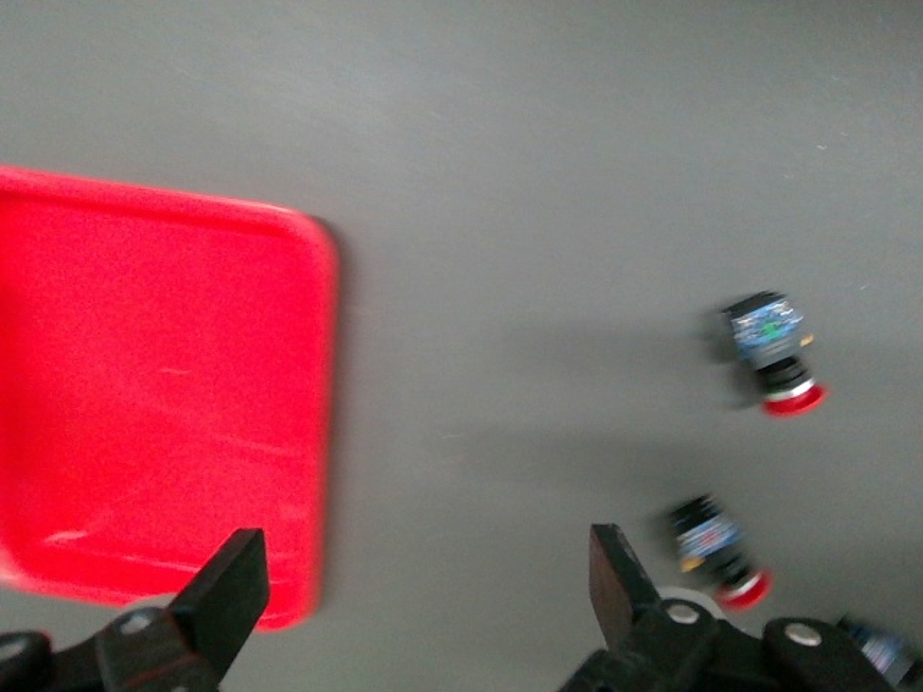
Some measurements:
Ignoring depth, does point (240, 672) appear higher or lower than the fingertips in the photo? lower
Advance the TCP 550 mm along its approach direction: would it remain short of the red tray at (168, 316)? nope
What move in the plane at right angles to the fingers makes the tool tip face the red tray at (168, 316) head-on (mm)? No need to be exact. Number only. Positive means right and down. -209, -67
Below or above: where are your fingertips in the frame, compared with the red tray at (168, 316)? below
